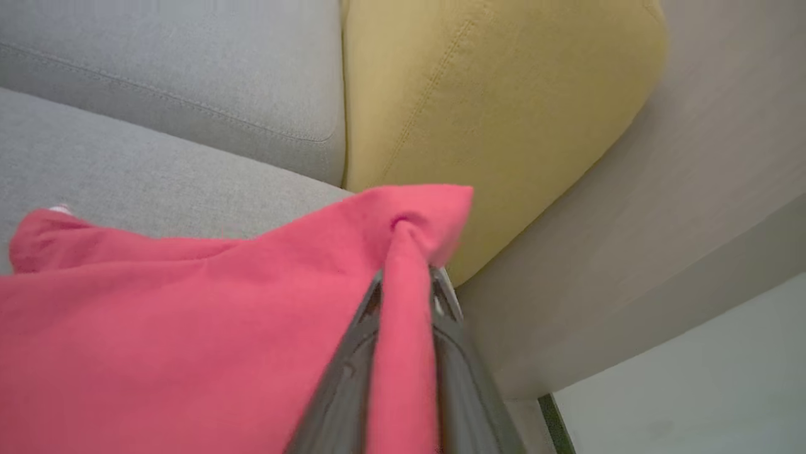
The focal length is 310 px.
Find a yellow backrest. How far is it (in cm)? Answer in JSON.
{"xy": [491, 94], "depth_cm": 34.8}
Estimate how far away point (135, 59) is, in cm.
32.8
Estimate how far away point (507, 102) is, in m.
0.355
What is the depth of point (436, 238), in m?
0.100
